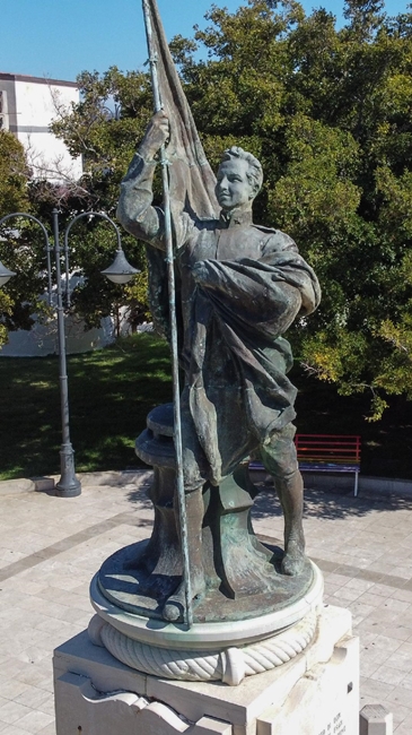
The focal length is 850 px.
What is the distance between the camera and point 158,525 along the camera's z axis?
16.1 ft

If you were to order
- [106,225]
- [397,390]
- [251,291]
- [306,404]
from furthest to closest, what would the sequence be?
[306,404]
[106,225]
[397,390]
[251,291]

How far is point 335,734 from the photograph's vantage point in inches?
187

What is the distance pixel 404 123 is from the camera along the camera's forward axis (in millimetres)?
11898

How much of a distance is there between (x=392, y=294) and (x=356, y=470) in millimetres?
2766

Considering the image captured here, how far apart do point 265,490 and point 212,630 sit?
7.85m

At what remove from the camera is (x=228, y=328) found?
14.6 feet

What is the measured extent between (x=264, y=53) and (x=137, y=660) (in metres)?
10.5

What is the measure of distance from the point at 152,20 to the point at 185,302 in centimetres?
149

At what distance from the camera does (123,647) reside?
446cm

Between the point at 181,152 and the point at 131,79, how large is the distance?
911 cm

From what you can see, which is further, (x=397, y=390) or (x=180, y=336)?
(x=397, y=390)

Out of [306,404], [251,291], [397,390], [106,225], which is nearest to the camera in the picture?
[251,291]

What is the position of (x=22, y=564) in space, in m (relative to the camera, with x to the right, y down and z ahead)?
(-2.08, 2.23, 9.62)

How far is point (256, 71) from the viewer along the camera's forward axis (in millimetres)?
12406

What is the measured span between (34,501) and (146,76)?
270 inches

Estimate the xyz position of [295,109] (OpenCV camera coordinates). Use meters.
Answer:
(1.27, -3.69, 12.15)

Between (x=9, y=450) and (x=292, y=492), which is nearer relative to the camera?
(x=292, y=492)

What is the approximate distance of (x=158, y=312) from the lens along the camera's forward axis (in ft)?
16.0

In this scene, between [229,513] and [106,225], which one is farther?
[106,225]

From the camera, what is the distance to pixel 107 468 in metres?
13.2

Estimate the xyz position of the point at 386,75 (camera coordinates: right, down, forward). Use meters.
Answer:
(2.52, -4.07, 11.87)

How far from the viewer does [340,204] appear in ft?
33.1
